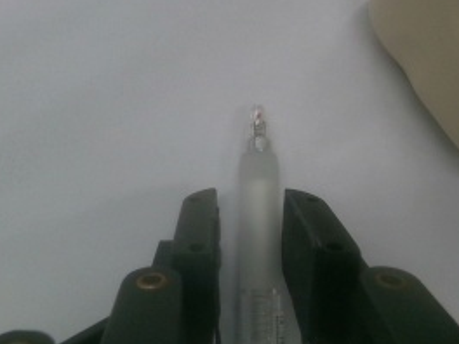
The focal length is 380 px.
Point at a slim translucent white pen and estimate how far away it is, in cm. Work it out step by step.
Pixel: (261, 337)
Edges: (239, 256), (279, 256)
Span in the image = 279 − 239 = 40 px
True span ≈ 1.0 cm
Distance = focal length × true span / span in the image = 380 × 1.0 / 40 = 9.5 cm
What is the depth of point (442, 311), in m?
0.060
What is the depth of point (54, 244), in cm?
10.9
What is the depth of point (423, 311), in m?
0.060
